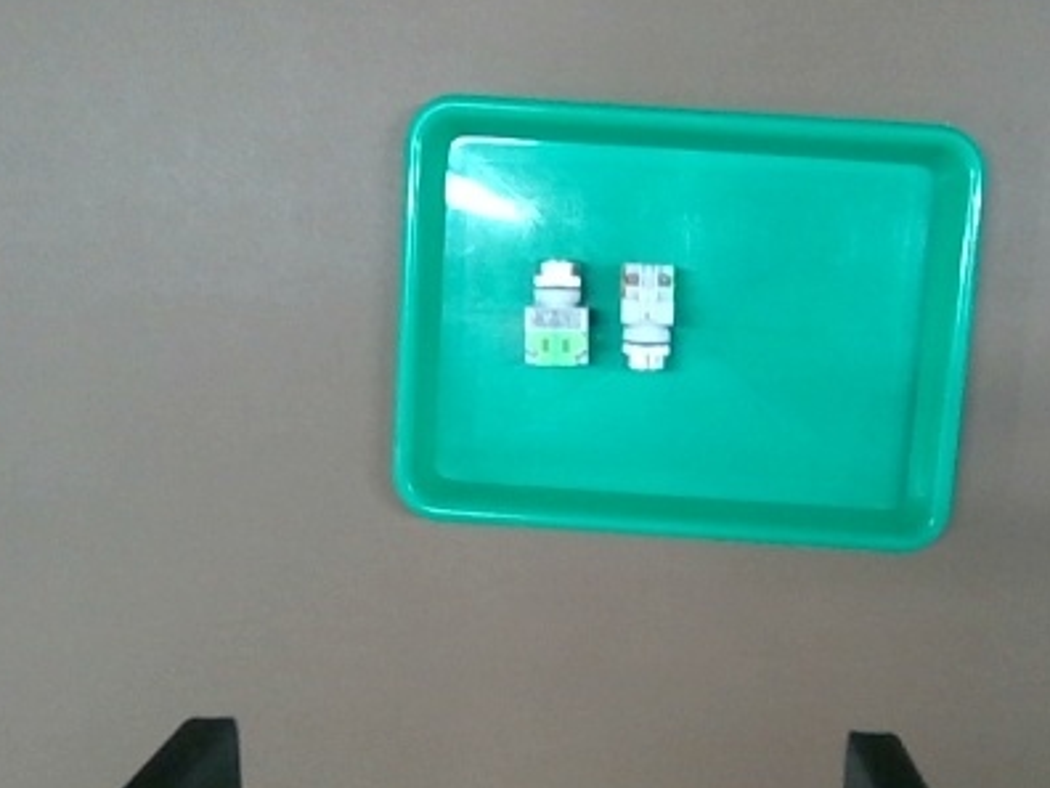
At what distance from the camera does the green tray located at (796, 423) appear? 640 mm.
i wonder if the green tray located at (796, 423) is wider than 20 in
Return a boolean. False
